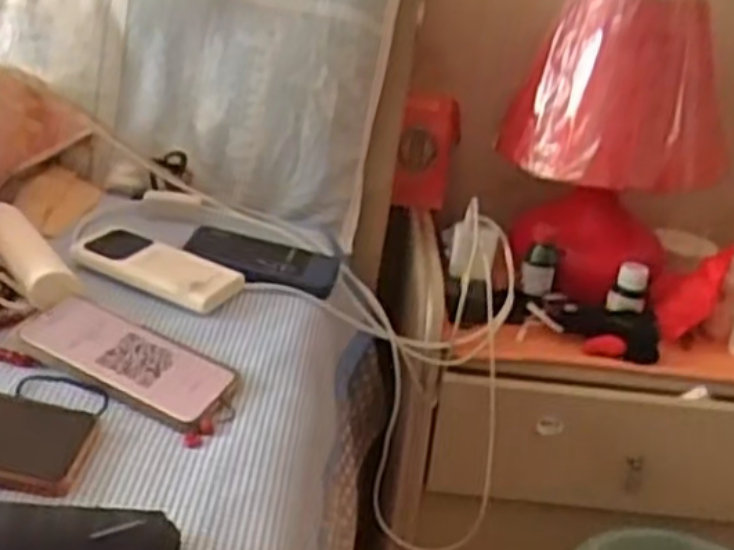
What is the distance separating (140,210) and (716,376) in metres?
0.625

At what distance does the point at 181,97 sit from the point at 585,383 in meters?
0.522

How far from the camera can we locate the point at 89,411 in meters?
0.636

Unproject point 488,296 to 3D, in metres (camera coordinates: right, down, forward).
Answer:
(0.141, 0.025, 1.072)

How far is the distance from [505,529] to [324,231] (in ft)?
1.269

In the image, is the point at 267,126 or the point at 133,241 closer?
the point at 133,241

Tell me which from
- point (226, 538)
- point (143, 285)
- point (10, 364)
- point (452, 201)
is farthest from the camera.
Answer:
point (452, 201)

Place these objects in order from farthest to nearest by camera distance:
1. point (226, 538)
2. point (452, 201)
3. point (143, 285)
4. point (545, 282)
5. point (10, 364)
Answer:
1. point (452, 201)
2. point (545, 282)
3. point (143, 285)
4. point (10, 364)
5. point (226, 538)

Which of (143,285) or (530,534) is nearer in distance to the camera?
(143,285)

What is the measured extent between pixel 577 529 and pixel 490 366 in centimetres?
22.5

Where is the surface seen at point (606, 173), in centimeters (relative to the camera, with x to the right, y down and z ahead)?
(25.7, -10.9, 99.6)

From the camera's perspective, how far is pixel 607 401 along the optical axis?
38.10 inches

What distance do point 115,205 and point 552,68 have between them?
0.479 metres

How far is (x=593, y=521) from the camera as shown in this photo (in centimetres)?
102.6

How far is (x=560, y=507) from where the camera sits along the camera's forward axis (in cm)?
101.7

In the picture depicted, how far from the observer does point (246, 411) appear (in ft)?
2.188

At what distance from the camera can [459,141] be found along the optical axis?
1.317 metres

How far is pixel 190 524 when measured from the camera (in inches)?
21.63

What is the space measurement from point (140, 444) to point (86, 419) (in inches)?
1.88

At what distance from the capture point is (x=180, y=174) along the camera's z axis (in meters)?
0.955

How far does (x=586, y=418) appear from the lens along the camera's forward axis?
0.971 metres

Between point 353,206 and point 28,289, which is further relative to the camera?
point 353,206

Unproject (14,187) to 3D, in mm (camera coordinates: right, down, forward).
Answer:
(-346, -86, 890)
